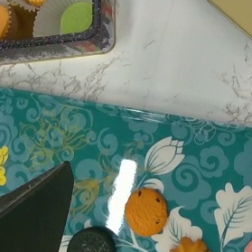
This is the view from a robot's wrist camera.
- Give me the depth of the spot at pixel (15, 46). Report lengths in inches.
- approximately 14.1 inches
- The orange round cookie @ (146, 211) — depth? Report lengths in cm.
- approximately 32.7 centimeters
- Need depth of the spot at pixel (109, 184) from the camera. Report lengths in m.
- approximately 0.350 meters
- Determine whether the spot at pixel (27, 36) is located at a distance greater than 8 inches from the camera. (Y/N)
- Y
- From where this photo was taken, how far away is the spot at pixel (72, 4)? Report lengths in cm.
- approximately 37.9 centimeters
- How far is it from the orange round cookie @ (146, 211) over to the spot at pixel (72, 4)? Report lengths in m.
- approximately 0.226 meters
